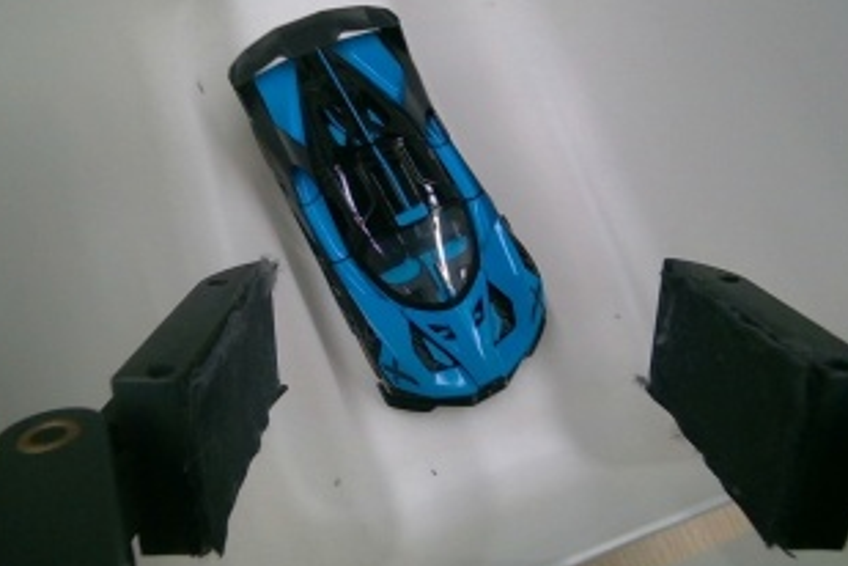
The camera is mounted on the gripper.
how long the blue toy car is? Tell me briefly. In real life, the blue toy car is about 0.151 m long.
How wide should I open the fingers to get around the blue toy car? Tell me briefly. The true width of the blue toy car is 0.062 m.
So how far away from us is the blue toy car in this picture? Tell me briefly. The blue toy car is at a depth of 0.204 m.
